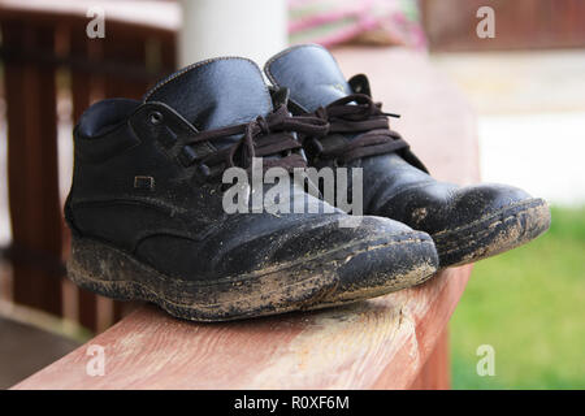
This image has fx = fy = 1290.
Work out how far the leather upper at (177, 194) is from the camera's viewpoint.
99.3 cm
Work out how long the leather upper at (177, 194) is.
26.8 cm
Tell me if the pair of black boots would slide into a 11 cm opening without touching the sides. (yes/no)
no
